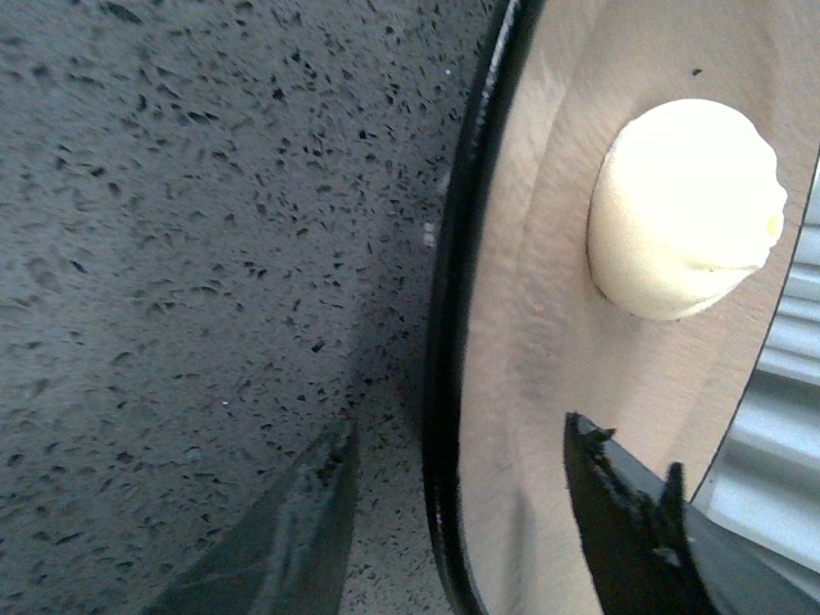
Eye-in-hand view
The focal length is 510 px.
Looking through the camera, the bun is about 0.116 meters away.
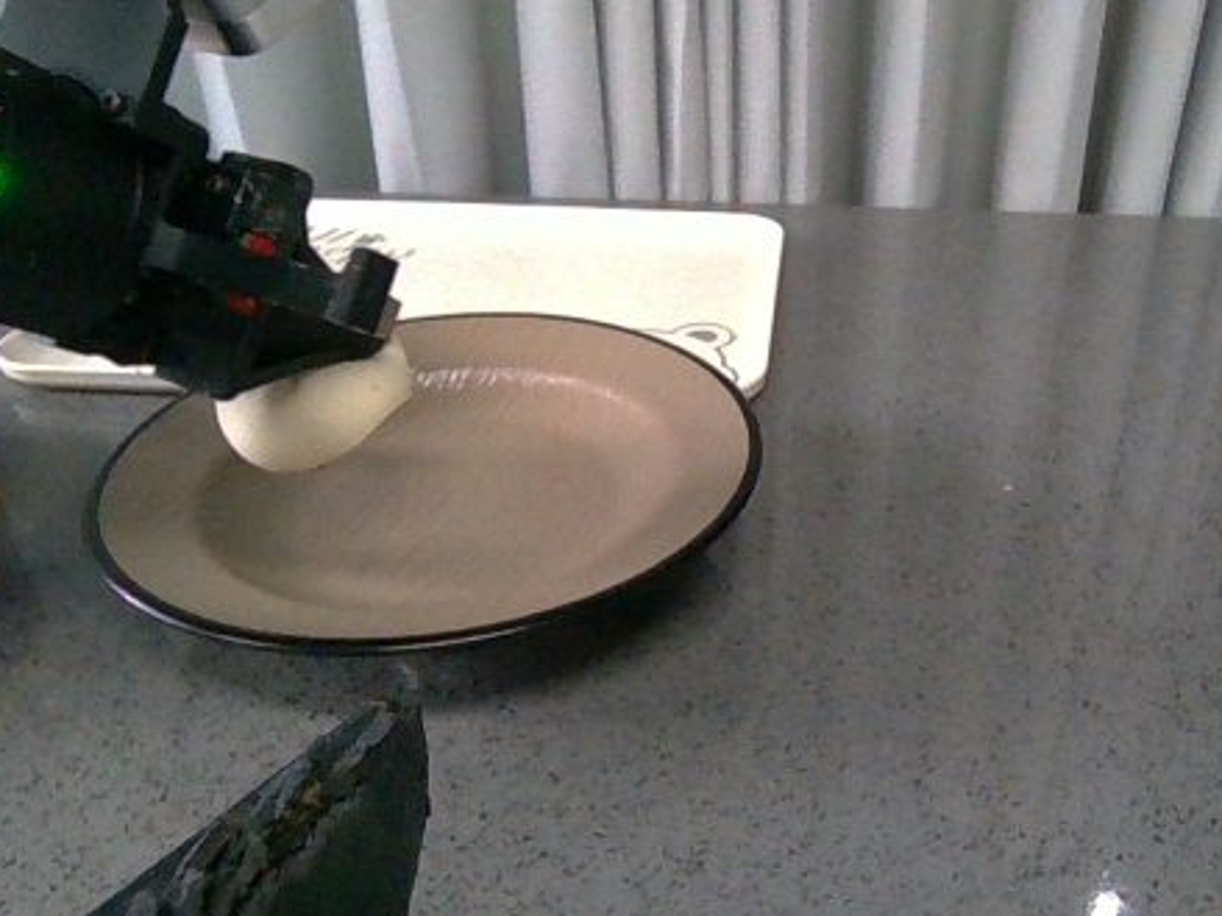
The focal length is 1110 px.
Looking through the camera, the bun is about 0.352 meters away.
